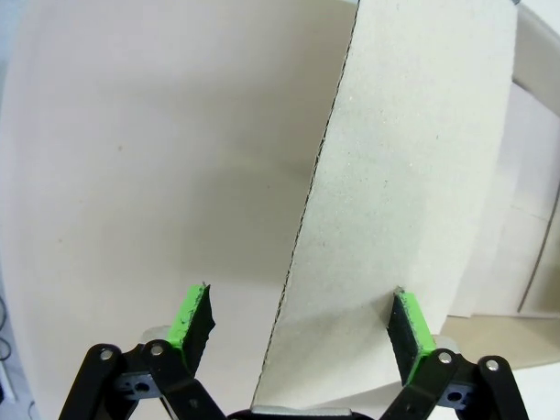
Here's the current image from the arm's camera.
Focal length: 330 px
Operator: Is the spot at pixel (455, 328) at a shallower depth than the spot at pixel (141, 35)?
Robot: No
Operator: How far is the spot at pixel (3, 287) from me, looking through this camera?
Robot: About 0.247 meters
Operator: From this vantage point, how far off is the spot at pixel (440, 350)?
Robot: About 0.098 meters
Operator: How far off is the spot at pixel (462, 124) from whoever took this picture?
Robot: About 0.136 meters
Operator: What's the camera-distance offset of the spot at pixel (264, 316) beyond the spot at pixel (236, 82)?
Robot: About 0.040 meters
